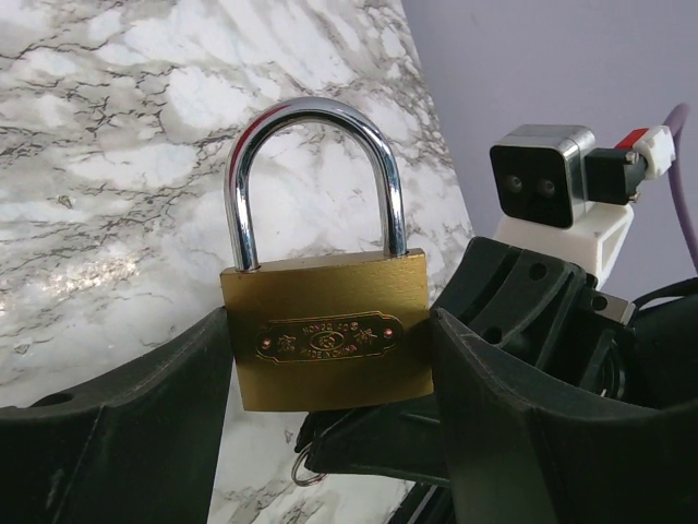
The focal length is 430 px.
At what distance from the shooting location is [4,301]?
0.175m

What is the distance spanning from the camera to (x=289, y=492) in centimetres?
26.4

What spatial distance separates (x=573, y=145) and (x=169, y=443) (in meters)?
0.182

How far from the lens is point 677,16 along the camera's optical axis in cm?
46.0

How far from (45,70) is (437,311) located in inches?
8.68

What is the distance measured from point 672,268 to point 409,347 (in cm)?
52.4

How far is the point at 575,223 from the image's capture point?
19.3 centimetres

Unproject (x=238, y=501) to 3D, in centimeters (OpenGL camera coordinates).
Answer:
(-6.3, -13.1, -23.6)

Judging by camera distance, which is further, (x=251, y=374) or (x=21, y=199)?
(x=21, y=199)

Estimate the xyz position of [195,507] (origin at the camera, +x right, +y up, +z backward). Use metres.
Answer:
(-0.041, -0.062, -0.110)

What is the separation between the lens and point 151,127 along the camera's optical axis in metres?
0.245

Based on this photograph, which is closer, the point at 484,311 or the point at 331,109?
the point at 331,109

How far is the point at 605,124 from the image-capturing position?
51.7 cm

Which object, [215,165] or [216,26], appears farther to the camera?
[216,26]

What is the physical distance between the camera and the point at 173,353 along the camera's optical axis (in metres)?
0.104

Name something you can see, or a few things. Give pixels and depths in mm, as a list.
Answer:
- upright brass padlock [325, 311]: 136 mm

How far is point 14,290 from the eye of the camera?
0.179 metres

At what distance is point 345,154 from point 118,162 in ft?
0.691
